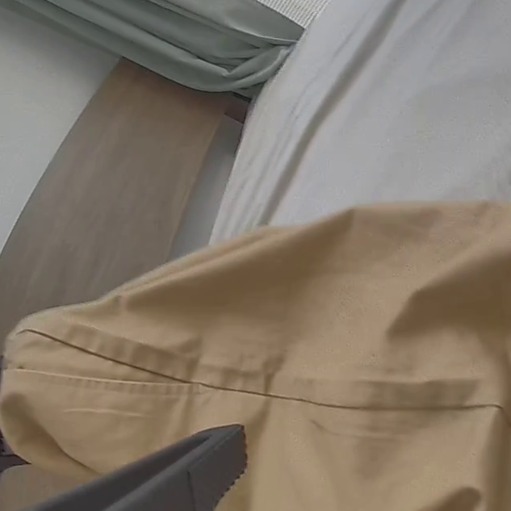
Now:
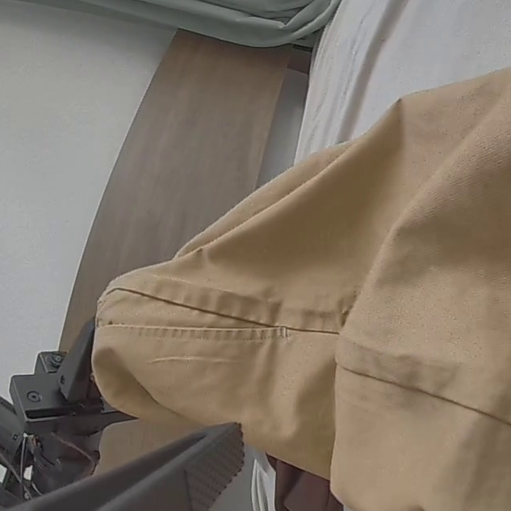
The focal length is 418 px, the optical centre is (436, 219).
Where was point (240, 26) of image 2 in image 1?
[183, 66]
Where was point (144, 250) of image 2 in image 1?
[53, 281]
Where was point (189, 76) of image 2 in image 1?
[124, 107]
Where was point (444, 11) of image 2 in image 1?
[388, 103]
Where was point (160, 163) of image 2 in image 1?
[82, 192]
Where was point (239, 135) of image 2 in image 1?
[166, 175]
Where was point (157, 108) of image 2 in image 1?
[87, 134]
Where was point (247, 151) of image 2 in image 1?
[172, 193]
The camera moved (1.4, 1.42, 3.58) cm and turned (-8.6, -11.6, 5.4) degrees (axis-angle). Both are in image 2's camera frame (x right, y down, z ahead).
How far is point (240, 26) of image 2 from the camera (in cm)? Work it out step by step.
Match in image 1: (183, 66)
Lens distortion: too large to triangulate
Estimated depth ~ 114.6 cm
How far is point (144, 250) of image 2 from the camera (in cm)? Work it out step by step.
Match in image 1: (53, 281)
Lens distortion: too large to triangulate
Estimated depth ~ 88.8 cm
